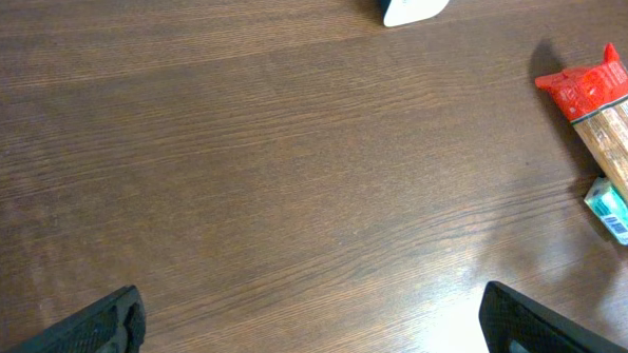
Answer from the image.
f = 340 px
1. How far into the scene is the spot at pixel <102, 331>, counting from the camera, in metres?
0.077 m
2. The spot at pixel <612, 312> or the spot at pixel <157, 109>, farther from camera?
The spot at pixel <612, 312>
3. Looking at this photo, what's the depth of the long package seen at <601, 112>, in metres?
0.419 m
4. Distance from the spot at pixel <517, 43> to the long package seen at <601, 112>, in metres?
0.138 m
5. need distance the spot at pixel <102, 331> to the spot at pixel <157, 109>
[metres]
0.333 m
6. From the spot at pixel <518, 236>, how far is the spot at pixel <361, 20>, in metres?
0.335 m
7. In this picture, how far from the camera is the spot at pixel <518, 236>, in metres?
0.424 m
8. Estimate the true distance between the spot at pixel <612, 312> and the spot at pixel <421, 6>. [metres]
0.457 m
